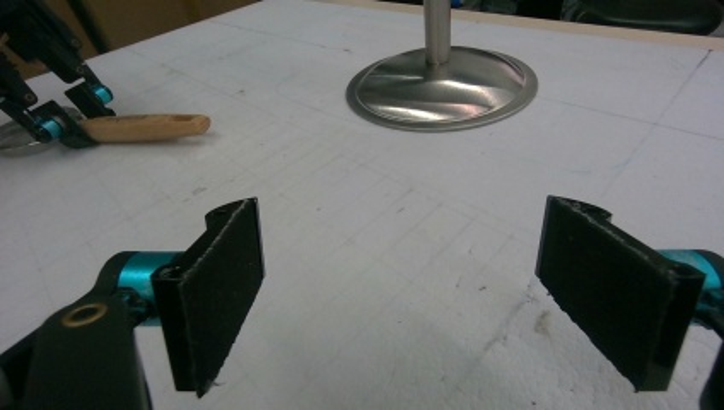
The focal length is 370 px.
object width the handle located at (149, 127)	0.020 meters
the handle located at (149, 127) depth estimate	0.274 meters
